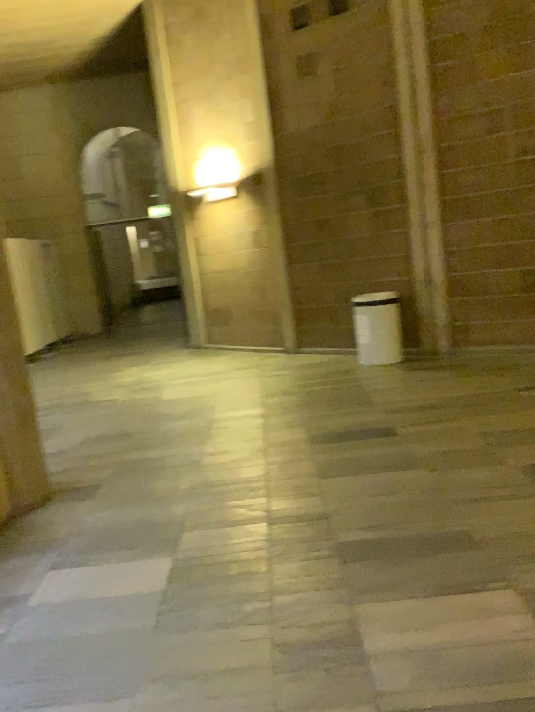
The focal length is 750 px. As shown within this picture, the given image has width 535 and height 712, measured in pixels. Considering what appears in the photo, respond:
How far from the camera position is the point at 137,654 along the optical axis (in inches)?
105

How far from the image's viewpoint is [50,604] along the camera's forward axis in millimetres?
3145

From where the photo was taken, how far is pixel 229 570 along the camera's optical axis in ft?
10.7

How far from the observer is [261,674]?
8.05 ft

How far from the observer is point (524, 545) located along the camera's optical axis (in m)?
3.18

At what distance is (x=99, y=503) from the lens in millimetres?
4370

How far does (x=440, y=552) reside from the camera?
3213mm

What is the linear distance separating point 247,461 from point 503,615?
2.39m

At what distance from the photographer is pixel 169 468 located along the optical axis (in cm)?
487

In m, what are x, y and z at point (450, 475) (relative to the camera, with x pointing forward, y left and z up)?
(4.14, -1.00, -0.65)

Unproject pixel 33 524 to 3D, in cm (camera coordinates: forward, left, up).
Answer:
(417, 132, -95)

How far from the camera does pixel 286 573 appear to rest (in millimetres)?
3177

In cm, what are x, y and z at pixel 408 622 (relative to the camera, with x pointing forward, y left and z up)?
(268, -50, -95)
